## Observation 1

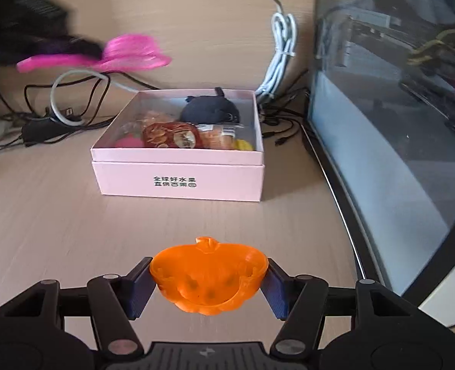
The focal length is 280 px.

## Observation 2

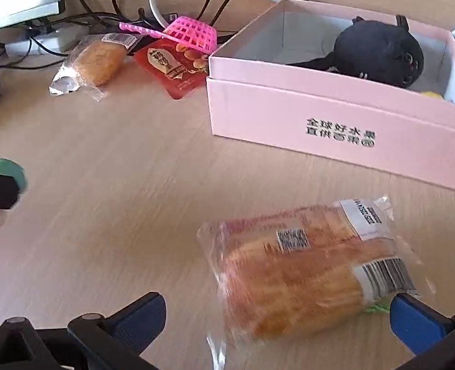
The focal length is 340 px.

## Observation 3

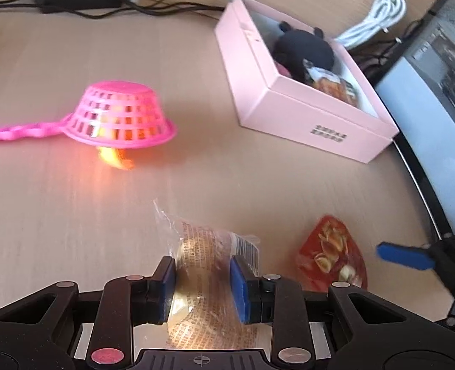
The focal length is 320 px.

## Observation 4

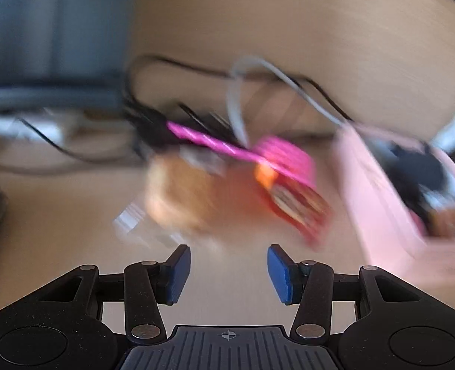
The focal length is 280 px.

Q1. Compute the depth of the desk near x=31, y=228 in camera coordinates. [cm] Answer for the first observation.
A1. About 28.7 centimeters

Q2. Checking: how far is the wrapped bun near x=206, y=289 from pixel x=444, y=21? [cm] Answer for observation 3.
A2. About 55.7 centimeters

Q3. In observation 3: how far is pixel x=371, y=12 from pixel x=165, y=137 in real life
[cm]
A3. About 44.9 centimeters

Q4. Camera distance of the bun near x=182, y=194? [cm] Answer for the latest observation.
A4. About 22.5 centimeters

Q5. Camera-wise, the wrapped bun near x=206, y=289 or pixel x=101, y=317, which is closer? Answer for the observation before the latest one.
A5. Pixel x=101, y=317

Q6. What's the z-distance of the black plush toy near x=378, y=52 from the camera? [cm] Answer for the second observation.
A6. About 27.6 centimeters

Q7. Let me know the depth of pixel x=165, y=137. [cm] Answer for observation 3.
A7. About 20.9 centimeters

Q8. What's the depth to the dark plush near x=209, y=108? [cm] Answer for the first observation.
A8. About 39.7 centimeters

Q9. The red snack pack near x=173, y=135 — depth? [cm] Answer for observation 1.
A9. About 36.0 centimeters

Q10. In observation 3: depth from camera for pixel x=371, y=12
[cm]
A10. About 43.6 centimeters

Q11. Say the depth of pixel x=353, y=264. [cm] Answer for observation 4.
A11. About 23.8 centimeters

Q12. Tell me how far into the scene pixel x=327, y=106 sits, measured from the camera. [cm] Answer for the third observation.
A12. About 29.9 centimeters

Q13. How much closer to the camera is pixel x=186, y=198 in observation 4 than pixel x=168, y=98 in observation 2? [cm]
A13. 10.4 centimeters

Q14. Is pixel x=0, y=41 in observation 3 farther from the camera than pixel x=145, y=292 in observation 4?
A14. Yep

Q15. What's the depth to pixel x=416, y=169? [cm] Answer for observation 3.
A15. About 40.9 centimeters

